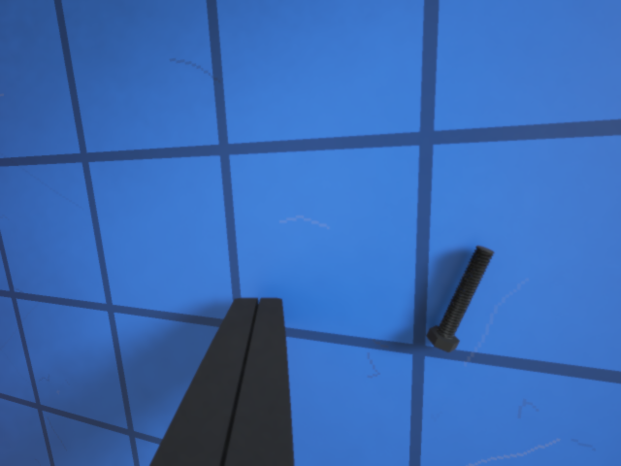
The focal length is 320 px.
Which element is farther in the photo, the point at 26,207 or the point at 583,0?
the point at 26,207

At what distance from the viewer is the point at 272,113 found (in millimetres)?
83

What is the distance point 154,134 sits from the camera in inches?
3.75

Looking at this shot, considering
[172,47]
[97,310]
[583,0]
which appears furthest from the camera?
[97,310]

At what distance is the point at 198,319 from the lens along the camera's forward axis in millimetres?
104

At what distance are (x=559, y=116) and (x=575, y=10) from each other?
1.9 cm

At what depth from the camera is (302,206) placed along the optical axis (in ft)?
0.28

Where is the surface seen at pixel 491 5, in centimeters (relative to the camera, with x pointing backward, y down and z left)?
(-6.4, -4.5, -3.6)

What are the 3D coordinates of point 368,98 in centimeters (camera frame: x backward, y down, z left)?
(-7.5, -3.1, -1.3)

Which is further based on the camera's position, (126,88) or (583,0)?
(126,88)

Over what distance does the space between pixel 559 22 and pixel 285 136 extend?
0.195 feet

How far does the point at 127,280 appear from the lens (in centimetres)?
11.1

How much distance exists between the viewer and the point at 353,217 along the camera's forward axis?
82 mm

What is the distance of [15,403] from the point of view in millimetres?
148

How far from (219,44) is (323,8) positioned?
0.092 ft

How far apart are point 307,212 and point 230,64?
0.04 meters

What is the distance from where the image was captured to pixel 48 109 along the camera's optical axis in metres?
0.11

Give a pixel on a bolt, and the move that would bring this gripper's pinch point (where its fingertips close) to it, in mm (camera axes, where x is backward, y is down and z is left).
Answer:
(460, 301), offset (19, -6, -48)
